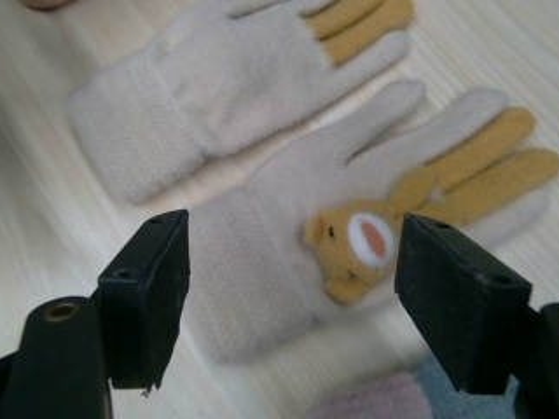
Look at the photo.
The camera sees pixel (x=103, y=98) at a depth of 20 centimeters.
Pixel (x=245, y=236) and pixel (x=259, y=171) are 4 centimeters apart.
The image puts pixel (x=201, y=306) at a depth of 18 centimeters.
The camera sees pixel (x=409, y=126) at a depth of 21 centimeters.
